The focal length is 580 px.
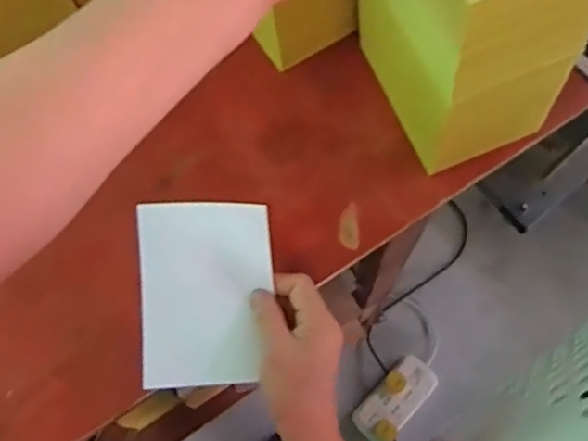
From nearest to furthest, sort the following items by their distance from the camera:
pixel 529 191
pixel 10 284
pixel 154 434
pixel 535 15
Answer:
pixel 535 15, pixel 10 284, pixel 154 434, pixel 529 191

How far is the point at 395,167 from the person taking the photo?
1.801ft

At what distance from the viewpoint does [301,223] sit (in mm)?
541

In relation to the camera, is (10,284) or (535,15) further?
(10,284)

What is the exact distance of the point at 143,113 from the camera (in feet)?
0.963

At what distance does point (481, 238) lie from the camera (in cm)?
137.6

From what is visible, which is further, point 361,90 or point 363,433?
point 363,433

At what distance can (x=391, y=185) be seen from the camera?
544mm

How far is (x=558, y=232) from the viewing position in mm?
1322

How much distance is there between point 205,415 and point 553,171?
84.9 centimetres

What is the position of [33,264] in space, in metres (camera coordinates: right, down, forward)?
(-0.236, 0.040, 0.527)

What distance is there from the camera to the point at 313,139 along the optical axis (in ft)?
1.860

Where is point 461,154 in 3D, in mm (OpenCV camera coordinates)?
(154, -61, 534)

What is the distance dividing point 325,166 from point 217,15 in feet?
0.924

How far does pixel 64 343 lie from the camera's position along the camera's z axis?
0.516 meters

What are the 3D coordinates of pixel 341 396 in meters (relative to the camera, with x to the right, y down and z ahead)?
(0.111, 0.408, 1.348)

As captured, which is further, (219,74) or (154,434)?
(154,434)

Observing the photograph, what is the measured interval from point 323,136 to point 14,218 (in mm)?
341

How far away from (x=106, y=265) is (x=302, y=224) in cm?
18.5

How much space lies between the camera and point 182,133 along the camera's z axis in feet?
1.876

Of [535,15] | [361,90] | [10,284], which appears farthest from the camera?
[361,90]

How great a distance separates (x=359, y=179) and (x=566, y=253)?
933 millimetres

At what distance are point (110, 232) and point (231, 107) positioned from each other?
0.170 meters
